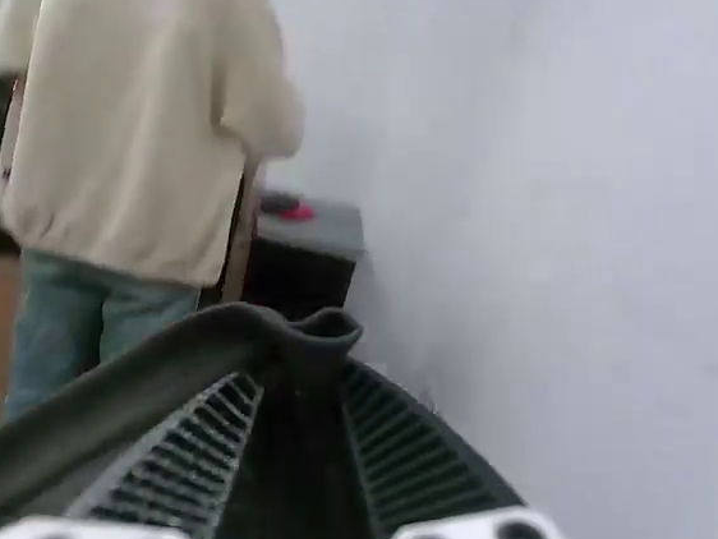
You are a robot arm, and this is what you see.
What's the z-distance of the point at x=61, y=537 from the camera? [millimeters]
70mm.

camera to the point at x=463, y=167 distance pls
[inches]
58.4in.

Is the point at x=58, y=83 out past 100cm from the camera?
No.

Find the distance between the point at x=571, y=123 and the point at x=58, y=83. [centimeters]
80.6cm.

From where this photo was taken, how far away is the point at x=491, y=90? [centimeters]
139.4cm.

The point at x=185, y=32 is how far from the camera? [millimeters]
776mm.

